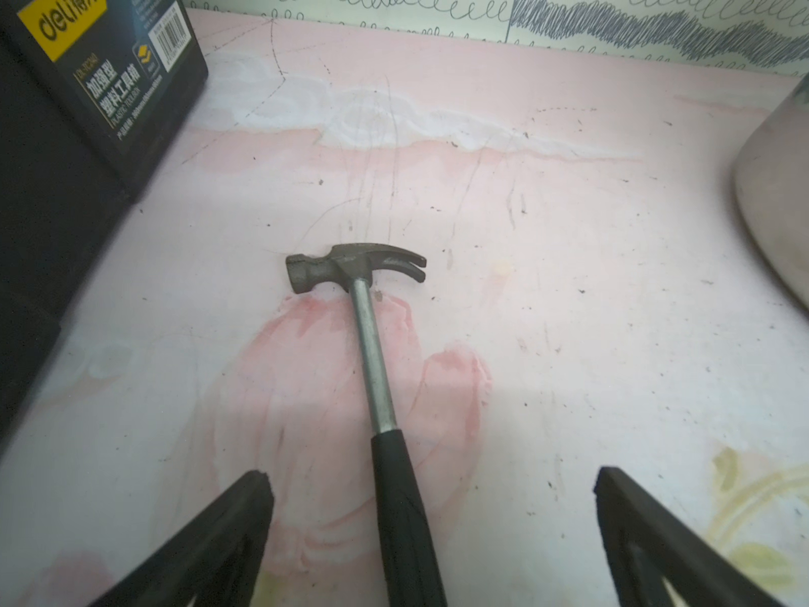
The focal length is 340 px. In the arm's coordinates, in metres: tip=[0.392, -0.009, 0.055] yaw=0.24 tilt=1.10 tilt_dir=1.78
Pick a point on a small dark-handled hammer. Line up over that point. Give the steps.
Small dark-handled hammer: pixel (413, 580)
Going straight down, the gripper lands at: (428, 503)
Offset right in the picture: about -0.004 m
Offset up in the picture: about -0.021 m
Picture right, in the arm's axes = (cos(yaw), sin(yaw)) = (cos(0.24), sin(0.24)) = (0.971, 0.238)
Picture up, in the arm's axes = (-sin(yaw), cos(yaw)) = (-0.238, 0.971)
Move = offset right * picture right + offset up * picture up = -0.004 * (0.971, 0.238) + (-0.021) * (-0.238, 0.971) = (0.001, -0.021) m
Goal = tip + move = (0.392, -0.009) + (0.001, -0.021) = (0.393, -0.030) m
Distance to move = sqrt(0.001^2 + (-0.021)^2) = 0.021 m
Lined up already (within 0.02 m)? 0.021 >= 0.02, so no
